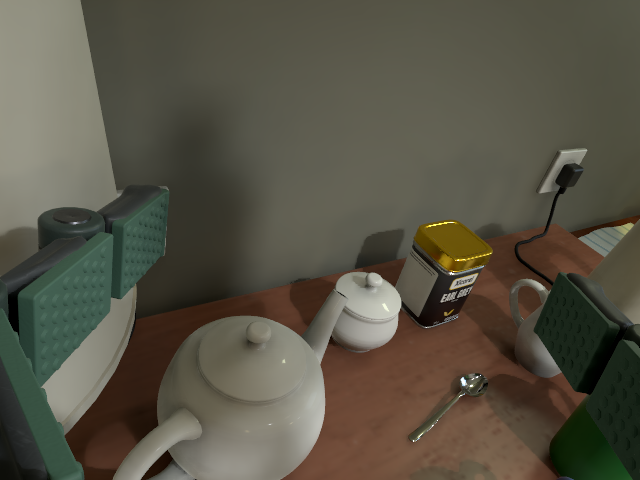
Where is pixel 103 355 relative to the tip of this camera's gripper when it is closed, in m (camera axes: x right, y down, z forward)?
(-0.111, 0.044, 0.056)

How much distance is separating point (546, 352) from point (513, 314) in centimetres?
7.4

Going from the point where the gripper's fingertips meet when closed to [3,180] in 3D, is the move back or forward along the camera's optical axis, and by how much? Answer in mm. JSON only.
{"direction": "back", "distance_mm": 20}

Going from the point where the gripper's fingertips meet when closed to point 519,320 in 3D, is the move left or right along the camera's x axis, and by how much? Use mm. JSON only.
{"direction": "right", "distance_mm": 247}

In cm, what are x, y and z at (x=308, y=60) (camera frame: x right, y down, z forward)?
(-1.1, -17.5, 48.5)

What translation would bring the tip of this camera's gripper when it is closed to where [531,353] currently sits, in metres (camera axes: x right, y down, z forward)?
(0.243, 0.129, 0.433)

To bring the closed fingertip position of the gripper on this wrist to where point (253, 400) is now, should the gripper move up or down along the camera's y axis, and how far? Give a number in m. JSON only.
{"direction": "down", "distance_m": 0.108}

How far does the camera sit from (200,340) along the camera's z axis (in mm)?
403

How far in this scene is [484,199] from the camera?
2.678 ft

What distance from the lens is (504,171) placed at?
0.80 metres

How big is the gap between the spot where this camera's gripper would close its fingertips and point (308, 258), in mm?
499

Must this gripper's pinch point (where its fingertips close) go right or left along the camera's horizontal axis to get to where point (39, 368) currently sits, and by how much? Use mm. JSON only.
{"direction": "left", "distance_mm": 72}

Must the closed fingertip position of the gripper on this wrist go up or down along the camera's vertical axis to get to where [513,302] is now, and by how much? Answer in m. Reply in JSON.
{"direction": "down", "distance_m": 0.073}

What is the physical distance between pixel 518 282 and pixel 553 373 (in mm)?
117

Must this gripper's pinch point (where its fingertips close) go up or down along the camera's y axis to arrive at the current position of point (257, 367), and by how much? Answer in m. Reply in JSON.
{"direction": "down", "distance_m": 0.087}

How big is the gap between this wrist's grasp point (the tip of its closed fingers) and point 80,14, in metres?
0.14

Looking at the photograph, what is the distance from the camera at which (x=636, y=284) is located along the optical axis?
59.4 centimetres

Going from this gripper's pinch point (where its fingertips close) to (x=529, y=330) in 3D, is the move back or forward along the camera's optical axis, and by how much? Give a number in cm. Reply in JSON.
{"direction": "forward", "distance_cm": 43.7}

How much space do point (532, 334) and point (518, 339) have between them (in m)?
0.03

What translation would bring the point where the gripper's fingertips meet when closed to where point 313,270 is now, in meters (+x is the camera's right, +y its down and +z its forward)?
(-0.022, 0.034, 0.520)
